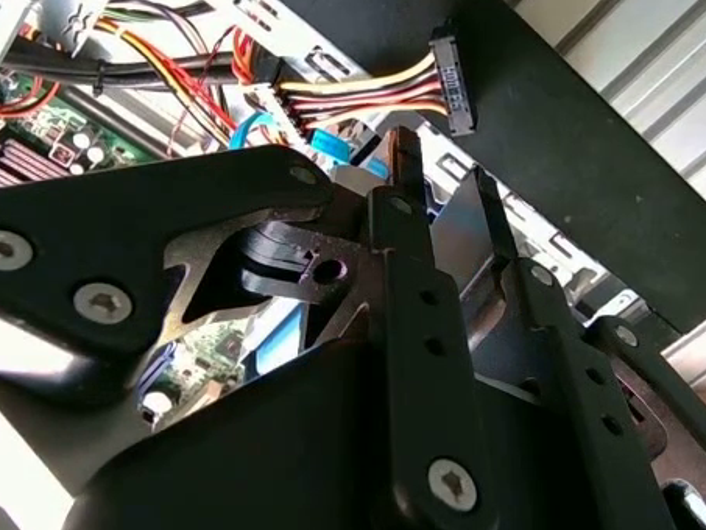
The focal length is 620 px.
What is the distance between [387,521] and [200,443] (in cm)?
2.1

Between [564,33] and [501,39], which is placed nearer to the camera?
[501,39]

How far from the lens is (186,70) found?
269 millimetres

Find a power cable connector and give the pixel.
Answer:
(448, 83)

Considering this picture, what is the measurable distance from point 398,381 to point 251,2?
0.364 feet

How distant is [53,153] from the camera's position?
331 mm

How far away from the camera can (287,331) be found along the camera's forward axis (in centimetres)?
23.4

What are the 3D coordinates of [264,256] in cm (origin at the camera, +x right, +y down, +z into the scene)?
(-1.6, -0.2, 11.1)

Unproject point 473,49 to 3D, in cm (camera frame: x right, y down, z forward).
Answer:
(3.0, -5.4, 15.0)

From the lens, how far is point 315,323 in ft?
0.404

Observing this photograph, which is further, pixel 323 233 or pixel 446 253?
pixel 446 253

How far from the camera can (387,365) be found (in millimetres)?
77

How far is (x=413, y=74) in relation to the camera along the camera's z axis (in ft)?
0.481

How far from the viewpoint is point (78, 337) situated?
2.66 inches

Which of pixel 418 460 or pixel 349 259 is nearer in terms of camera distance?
pixel 418 460

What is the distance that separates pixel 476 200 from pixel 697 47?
0.834 ft

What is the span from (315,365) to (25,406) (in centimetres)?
3.3

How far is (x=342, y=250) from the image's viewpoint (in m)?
0.115
